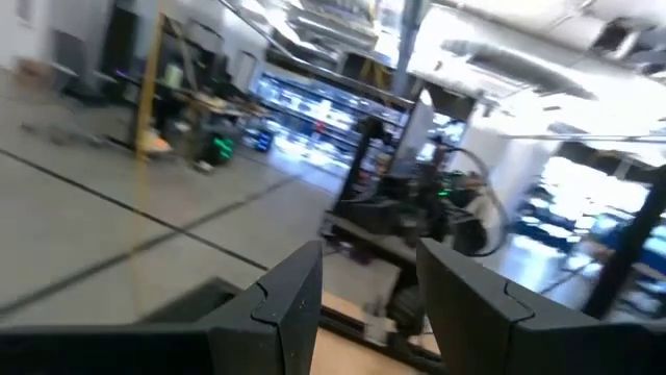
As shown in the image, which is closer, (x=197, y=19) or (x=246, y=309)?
(x=246, y=309)

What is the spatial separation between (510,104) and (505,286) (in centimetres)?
565.2

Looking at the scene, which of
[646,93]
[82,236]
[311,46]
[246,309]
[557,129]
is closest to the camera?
[246,309]

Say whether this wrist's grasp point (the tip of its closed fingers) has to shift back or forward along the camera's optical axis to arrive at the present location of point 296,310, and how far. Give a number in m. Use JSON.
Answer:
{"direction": "back", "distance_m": 0.041}

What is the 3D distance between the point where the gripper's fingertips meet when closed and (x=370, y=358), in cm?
78.9

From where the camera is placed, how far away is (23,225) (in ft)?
7.082

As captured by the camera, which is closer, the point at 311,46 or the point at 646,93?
the point at 646,93

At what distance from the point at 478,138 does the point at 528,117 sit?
0.735 meters

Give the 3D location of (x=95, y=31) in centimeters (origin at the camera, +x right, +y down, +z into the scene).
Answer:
(-319.1, -211.2, 442.6)

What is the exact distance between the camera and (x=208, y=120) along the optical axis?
4.691 m

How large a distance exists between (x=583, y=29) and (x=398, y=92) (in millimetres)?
2496

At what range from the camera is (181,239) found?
2713 mm

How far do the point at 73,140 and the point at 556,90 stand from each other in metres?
5.667

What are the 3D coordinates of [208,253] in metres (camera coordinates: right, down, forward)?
(-1.001, 0.493, 2.651)

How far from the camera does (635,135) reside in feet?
13.063

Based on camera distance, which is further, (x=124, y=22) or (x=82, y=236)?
(x=124, y=22)

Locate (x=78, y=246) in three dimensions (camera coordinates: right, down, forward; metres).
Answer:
(-1.660, 0.357, 2.155)

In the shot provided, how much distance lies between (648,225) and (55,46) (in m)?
4.992

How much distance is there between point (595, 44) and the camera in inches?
139.11

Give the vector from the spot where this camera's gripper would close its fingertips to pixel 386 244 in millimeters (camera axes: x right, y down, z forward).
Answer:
(171, 170, 1089)

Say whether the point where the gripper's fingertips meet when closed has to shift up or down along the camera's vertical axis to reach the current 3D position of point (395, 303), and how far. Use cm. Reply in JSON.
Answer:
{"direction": "down", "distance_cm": 27.3}

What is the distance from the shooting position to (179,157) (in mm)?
4394

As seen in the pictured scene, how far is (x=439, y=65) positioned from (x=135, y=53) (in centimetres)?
413.2

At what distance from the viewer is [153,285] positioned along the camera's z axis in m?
2.072

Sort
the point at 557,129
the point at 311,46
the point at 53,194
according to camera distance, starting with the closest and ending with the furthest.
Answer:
the point at 53,194
the point at 557,129
the point at 311,46

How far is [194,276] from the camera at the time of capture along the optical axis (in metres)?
2.311

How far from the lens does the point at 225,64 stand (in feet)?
17.053
